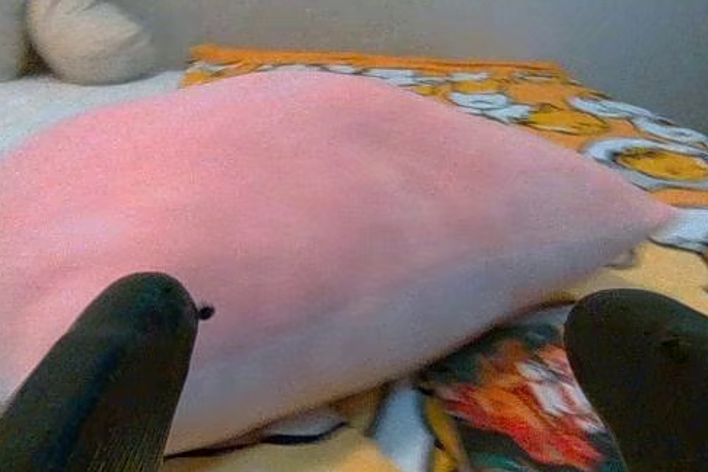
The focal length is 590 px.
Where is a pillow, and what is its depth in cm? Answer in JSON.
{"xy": [359, 225], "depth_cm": 25.6}
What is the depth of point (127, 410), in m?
0.072
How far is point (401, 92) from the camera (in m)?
0.331
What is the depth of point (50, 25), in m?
1.046
